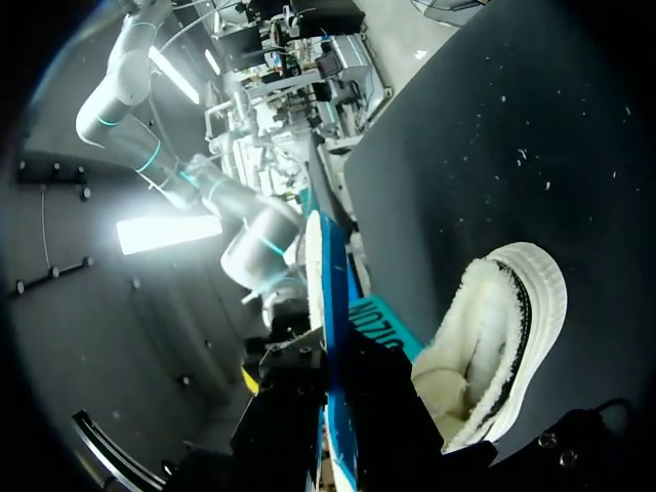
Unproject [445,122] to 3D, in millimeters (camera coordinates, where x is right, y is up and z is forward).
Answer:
(96, 112, 145)

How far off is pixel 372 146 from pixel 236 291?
4525 millimetres

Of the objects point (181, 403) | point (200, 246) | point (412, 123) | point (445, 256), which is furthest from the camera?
point (200, 246)

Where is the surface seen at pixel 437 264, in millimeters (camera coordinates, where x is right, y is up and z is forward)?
(127, -16, 248)

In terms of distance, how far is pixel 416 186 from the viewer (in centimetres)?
24.1

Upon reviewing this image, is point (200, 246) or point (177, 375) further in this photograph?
point (200, 246)

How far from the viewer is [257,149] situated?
1.869m

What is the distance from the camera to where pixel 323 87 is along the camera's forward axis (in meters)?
1.726

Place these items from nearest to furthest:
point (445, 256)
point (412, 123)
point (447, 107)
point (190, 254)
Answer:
point (447, 107) < point (412, 123) < point (445, 256) < point (190, 254)

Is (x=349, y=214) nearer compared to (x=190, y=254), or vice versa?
(x=349, y=214)

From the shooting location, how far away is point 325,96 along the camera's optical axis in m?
1.783

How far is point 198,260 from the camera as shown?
10.160 feet

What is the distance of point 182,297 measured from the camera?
2.541 metres

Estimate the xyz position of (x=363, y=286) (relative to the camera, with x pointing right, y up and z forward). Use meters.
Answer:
(0.192, -0.229, 1.430)

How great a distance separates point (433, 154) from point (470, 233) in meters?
0.086

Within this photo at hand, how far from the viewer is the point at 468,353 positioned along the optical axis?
16.6 cm

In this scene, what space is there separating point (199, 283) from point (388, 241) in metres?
3.525

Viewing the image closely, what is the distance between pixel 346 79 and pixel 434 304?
1879 millimetres

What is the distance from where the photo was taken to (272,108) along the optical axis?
3048mm

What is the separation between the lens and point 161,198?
2271 mm

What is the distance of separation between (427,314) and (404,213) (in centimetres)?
16.1

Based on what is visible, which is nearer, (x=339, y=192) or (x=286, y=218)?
(x=286, y=218)

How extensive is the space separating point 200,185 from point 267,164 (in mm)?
1839
